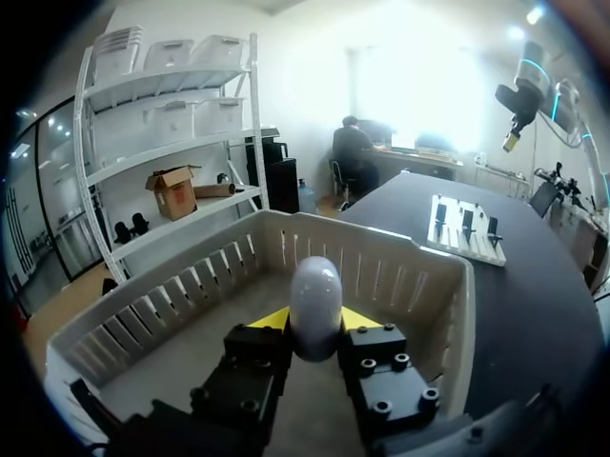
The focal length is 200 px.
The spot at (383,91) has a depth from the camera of 242.3 centimetres.
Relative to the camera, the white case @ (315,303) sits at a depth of 7.9 centimetres.
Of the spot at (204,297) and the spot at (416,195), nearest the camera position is the spot at (204,297).
